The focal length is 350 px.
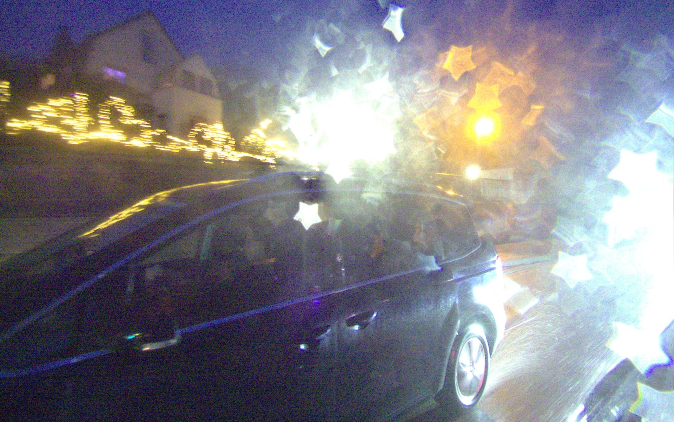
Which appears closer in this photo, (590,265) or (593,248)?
(590,265)

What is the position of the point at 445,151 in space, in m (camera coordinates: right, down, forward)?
(20.76, -9.77, 63.95)

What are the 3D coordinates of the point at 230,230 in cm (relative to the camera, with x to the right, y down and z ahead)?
(-86, 19, 295)

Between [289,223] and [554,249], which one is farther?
[554,249]

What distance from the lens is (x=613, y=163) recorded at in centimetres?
3952

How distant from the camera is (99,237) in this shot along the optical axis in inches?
92.5

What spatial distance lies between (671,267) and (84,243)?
41.7 ft

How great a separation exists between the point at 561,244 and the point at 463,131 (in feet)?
231

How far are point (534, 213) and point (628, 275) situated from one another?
9.67m

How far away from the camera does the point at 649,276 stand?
309 inches

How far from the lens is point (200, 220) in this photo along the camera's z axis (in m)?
1.48

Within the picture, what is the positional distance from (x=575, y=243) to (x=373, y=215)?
1550cm

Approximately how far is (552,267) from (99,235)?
10091 mm

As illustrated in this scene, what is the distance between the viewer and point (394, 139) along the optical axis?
6519 cm

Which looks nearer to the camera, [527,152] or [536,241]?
[536,241]

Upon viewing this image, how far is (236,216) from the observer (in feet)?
5.11

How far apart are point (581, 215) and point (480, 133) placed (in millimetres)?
67093

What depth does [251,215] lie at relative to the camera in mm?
1612

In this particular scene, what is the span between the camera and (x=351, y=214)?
6.46ft

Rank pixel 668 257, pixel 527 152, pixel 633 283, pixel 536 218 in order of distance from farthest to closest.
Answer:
1. pixel 527 152
2. pixel 536 218
3. pixel 668 257
4. pixel 633 283

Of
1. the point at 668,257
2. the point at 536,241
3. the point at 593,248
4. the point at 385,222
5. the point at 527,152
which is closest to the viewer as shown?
the point at 385,222

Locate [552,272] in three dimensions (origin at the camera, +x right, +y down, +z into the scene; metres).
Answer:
(5.35, 1.52, 8.48)

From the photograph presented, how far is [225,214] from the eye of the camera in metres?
1.56
